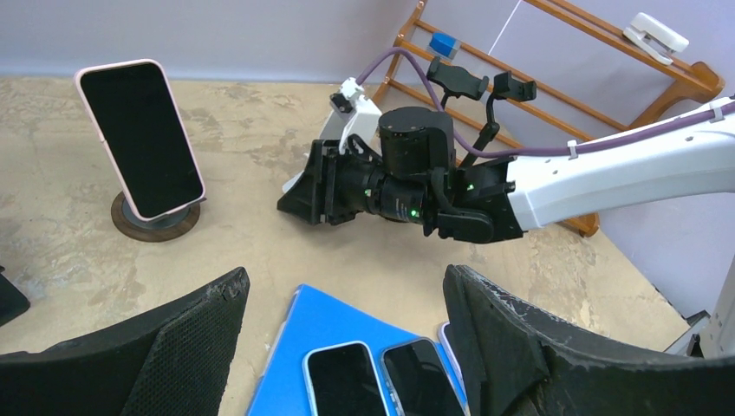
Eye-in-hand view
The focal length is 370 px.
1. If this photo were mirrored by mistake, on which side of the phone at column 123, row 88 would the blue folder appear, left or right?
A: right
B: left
B: left
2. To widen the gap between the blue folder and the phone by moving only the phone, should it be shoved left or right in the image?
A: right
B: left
B: left
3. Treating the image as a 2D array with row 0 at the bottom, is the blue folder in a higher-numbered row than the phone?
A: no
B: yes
A: no
